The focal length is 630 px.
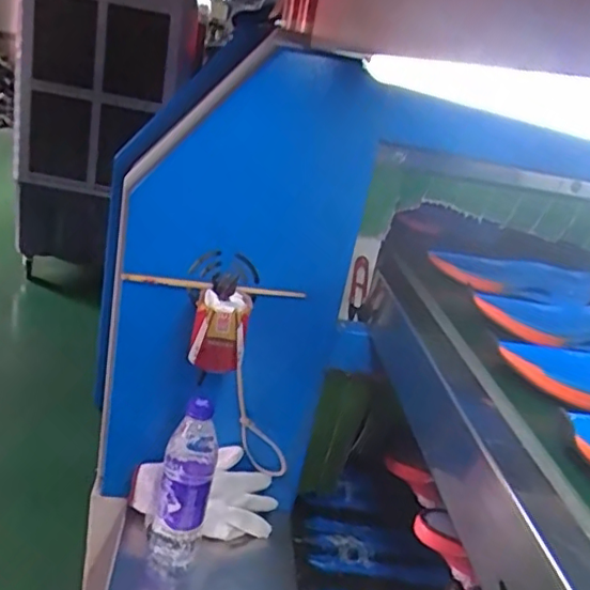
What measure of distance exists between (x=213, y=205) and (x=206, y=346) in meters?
0.327

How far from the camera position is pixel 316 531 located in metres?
0.940

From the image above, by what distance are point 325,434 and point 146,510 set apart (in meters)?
0.296

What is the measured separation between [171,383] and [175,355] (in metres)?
0.039

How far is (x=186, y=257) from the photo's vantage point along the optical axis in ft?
3.422

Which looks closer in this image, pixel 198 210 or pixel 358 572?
pixel 358 572

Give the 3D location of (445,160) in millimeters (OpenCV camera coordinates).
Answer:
(187, -167, 784)

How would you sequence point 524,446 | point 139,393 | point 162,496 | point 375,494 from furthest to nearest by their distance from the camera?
1. point 375,494
2. point 139,393
3. point 162,496
4. point 524,446

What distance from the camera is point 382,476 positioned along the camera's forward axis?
0.993 m

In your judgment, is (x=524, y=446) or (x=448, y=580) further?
(x=448, y=580)

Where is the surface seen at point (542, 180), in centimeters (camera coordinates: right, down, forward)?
(31.7, -14.7, 80.7)

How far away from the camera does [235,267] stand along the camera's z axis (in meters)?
0.798

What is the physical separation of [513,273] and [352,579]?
487mm

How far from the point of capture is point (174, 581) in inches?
31.11

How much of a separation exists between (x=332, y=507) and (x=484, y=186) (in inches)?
21.58

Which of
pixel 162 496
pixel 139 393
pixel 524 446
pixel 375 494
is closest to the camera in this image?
pixel 524 446

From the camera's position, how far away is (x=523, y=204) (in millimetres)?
834

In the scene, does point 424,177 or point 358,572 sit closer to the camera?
point 424,177

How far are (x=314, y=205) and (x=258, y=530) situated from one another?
0.452m

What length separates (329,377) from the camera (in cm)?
92.3

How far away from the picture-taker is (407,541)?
95.1 cm

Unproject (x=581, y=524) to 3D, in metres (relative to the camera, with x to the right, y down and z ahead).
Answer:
(0.189, 0.151, 0.414)

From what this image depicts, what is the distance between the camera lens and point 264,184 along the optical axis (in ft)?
3.068
